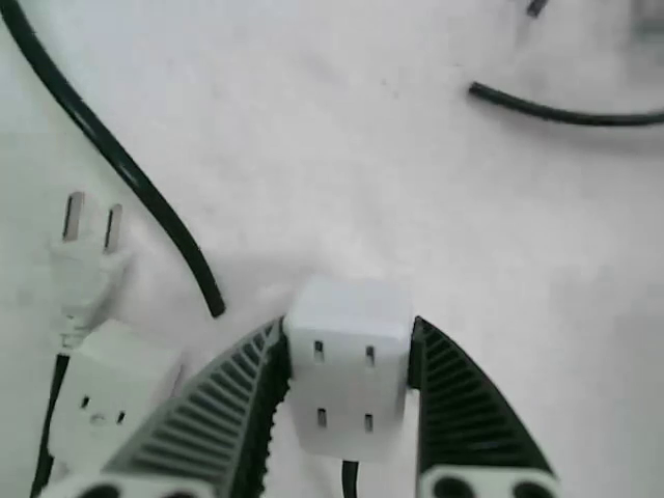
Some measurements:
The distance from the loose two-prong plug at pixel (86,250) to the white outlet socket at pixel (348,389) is 10 cm.
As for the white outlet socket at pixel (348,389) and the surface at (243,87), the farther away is the surface at (243,87).
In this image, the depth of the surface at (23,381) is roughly 18 cm.
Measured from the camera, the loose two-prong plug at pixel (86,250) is 16 cm away.
